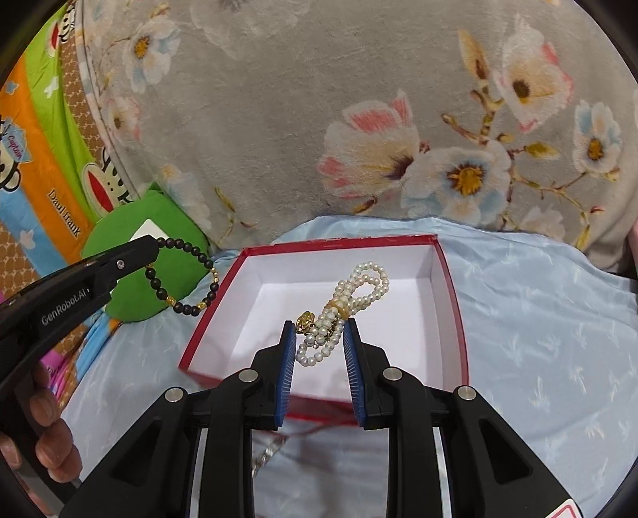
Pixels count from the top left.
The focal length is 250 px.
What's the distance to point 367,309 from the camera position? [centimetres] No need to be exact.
38 cm
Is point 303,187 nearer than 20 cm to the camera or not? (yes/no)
no
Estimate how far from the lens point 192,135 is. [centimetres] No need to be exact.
38 cm
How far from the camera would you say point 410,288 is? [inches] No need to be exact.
15 in
